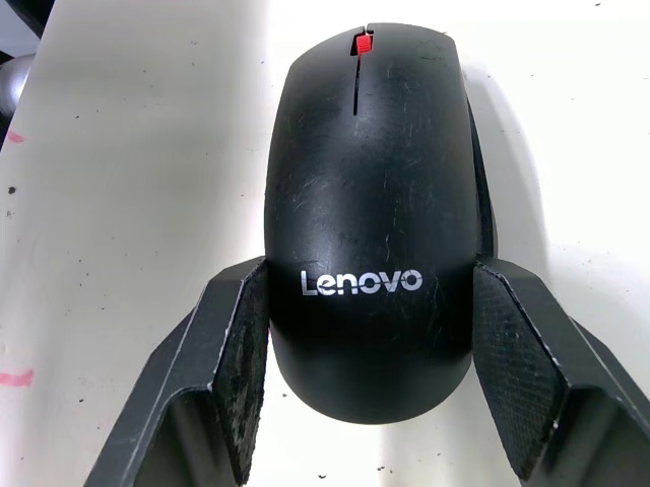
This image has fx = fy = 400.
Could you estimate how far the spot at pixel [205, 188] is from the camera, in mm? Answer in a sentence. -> The camera is 151 mm from the spot at pixel [205, 188].
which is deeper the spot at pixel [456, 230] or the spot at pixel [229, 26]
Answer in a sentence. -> The spot at pixel [229, 26] is further.
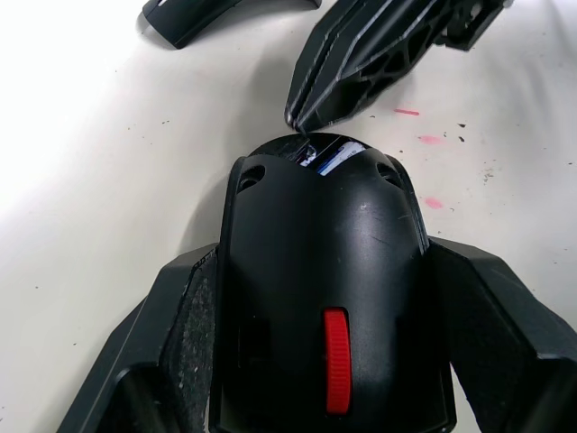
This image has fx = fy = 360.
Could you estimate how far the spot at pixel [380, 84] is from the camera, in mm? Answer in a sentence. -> The camera is 120 mm from the spot at pixel [380, 84].
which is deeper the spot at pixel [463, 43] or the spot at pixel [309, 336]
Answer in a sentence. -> The spot at pixel [463, 43] is further.
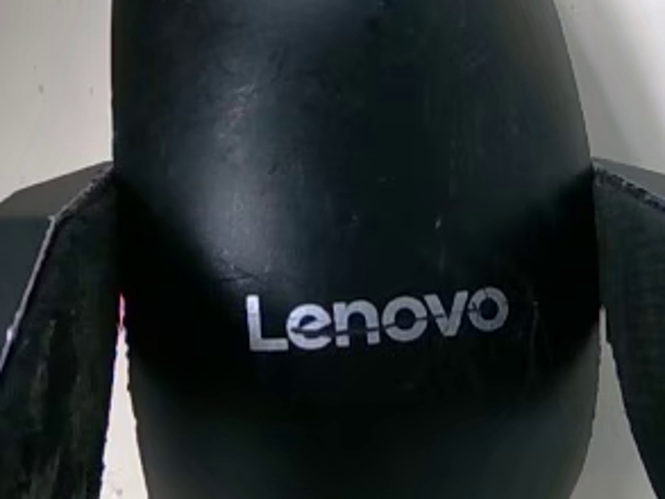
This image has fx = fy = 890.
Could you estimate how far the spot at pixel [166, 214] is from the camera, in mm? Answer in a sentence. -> The camera is 88 mm from the spot at pixel [166, 214].
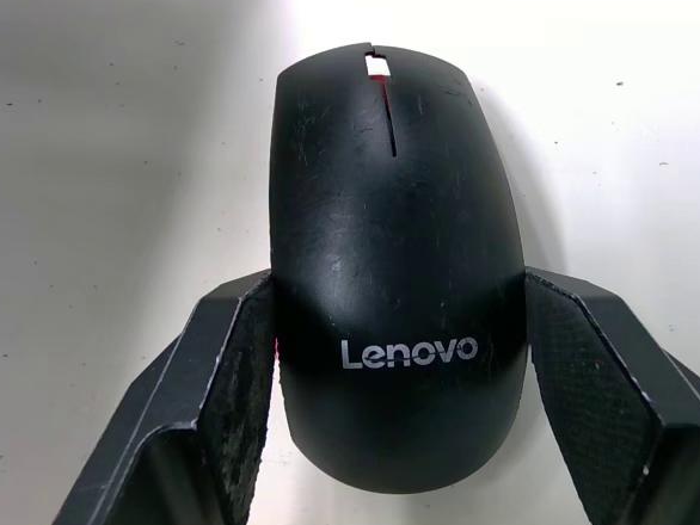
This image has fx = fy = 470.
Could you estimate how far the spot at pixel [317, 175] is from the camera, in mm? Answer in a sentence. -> The camera is 100 mm from the spot at pixel [317, 175].
